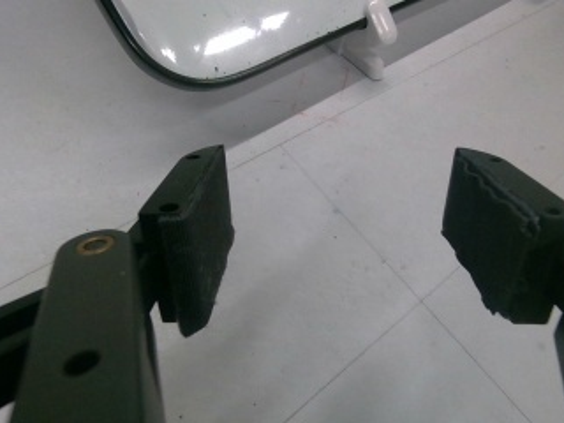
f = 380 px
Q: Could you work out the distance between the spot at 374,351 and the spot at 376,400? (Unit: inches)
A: Taking depth into account, the spot at 374,351 and the spot at 376,400 are 0.6in apart.
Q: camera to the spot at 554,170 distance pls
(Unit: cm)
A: The spot at 554,170 appears at a camera distance of 18.2cm.
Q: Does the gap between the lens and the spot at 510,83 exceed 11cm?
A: Yes.
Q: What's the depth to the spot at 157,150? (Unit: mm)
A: In this image, the depth of the spot at 157,150 is roughly 175mm.
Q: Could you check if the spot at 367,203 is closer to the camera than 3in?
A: No.
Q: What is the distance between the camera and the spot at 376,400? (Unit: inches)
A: Measured from the camera, the spot at 376,400 is 4.9in away.
